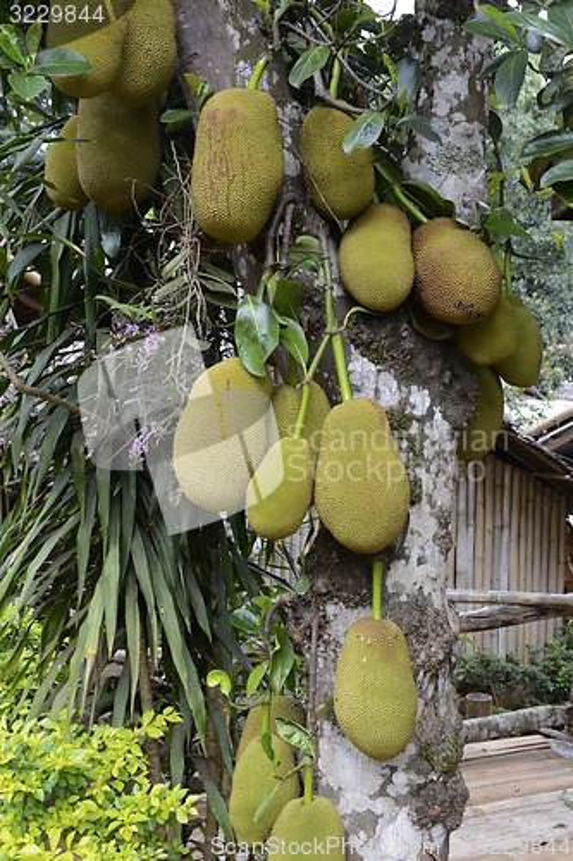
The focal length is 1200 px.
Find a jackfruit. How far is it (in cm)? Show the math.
Pixel: (360, 477)
Edges: (353, 402), (369, 551)
Size in the image = sqrt((369 - 353)^2 + (551 - 402)^2) = 150 px
Real size: about 33.7 cm
Distance = focal length * real size / size in the image = 1200 * 33.7 / 150 = 269.6 cm
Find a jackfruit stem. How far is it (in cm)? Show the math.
Pixel: (336, 334)
Edges: (324, 255), (346, 400)
Size in the image = sqrt((346 - 324)^2 + (400 - 255)^2) = 147 px
Real size: about 34.6 cm
Distance = focal length * real size / size in the image = 1200 * 34.6 / 147 = 282.4 cm
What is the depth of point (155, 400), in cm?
386.8
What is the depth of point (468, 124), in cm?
309.7
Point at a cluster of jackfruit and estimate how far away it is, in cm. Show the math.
Pixel: (288, 460)
Edges: (181, 417), (408, 503)
Size in the image = sqrt((408 - 181)^2 + (503 - 417)^2) = 243 px
Real size: about 55.8 cm
Distance = focal length * real size / size in the image = 1200 * 55.8 / 243 = 275.6 cm
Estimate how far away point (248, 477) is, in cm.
277.8
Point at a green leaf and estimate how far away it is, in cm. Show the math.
Pixel: (255, 333)
Edges: (255, 297), (257, 376)
Size in the image = sqrt((257 - 255)^2 + (376 - 297)^2) = 79 px
Real size: about 18.5 cm
Distance = focal length * real size / size in the image = 1200 * 18.5 / 79 = 281.0 cm
